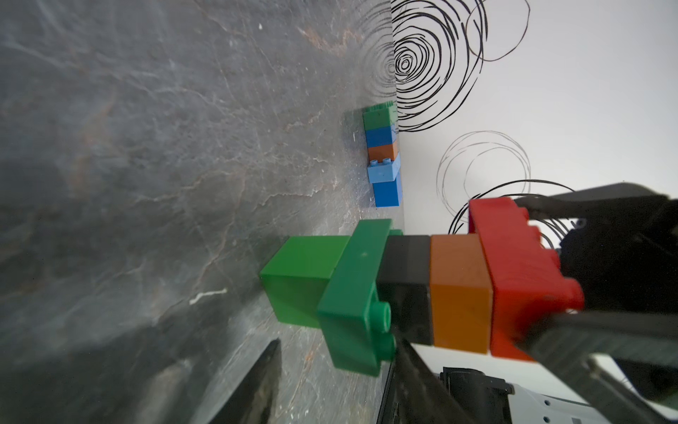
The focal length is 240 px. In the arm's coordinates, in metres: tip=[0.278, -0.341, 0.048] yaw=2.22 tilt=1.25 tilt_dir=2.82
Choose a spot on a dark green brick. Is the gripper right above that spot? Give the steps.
Dark green brick: pixel (351, 293)
Going straight down, the gripper lands at: (336, 348)
Gap right in the picture ≈ -0.006 m, after correcting for the viewing angle (in raw pixels, the point is right of the landing spot)
Gap up in the picture ≈ 0.022 m
Picture right, in the arm's axes = (cos(yaw), sin(yaw)) = (cos(2.22), sin(2.22)) = (-0.605, 0.797)
Picture up, in the arm's axes = (-sin(yaw), cos(yaw)) = (-0.797, -0.605)
Move = gap right × picture right + gap up × picture up = -0.006 × (-0.605, 0.797) + 0.022 × (-0.797, -0.605) = (-0.014, -0.018) m
New position = tip + move = (0.278, -0.341) + (-0.014, -0.018) = (0.264, -0.359) m
Distance to move = √((-0.014)² + (-0.018)²) = 0.023 m
Lined up (within 0.02 m)? 0.023 ≥ 0.02, so no
